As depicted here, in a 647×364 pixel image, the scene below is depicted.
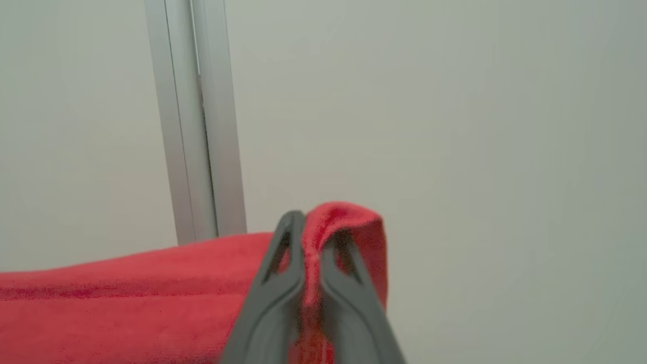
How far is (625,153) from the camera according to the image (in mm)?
342

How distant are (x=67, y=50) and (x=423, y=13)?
0.318m

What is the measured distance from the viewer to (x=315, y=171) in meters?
0.360

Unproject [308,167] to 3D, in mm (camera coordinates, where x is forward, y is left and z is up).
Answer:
(360, 14, 13)

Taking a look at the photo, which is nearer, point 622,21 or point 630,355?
point 622,21

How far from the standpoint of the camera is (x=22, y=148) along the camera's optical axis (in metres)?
0.374

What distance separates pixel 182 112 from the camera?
363mm

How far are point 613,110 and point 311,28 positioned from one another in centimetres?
26.3

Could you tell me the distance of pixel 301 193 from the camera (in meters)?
0.363

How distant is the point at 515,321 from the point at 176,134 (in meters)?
0.362

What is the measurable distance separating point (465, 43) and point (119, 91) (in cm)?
30.6

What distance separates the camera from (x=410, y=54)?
1.120 ft

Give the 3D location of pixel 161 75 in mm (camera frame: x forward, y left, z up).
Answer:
(361, 146, 96)

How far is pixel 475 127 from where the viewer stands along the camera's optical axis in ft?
1.138

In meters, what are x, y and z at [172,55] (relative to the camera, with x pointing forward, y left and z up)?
(0.359, 0.135, 0.113)

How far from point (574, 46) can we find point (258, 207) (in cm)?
30.1

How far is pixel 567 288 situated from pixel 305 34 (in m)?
0.329

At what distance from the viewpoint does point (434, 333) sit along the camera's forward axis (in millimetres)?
377

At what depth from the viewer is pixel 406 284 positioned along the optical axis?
0.370 m

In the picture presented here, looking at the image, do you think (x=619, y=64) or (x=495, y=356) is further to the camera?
(x=495, y=356)
